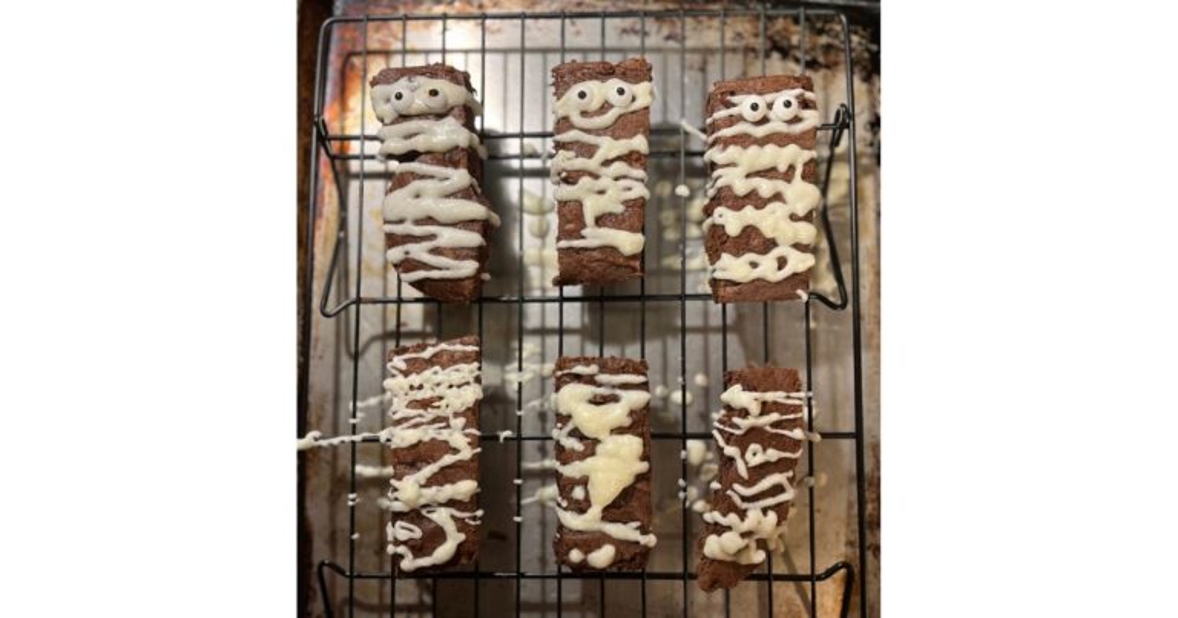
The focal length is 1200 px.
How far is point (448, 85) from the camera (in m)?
0.51
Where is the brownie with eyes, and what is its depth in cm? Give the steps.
Location: (437, 144)
Edge pixels: (419, 68), (450, 301)
Apparent size = sqrt((450 - 419)^2 + (301 - 68)^2) = 235 px
Real size ≈ 10.0 cm
Distance = focal length * real size / apparent size = 1200 * 10.0 / 235 = 51.1 cm
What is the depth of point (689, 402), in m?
0.56
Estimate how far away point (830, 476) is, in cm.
55.4
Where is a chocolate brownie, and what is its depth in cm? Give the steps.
Location: (433, 450)
Edge pixels: (430, 569), (436, 345)
Apparent size = sqrt((436 - 430)^2 + (569 - 345)^2) = 224 px
Real size ≈ 9.4 cm
Distance = focal length * real size / apparent size = 1200 * 9.4 / 224 = 50.4 cm
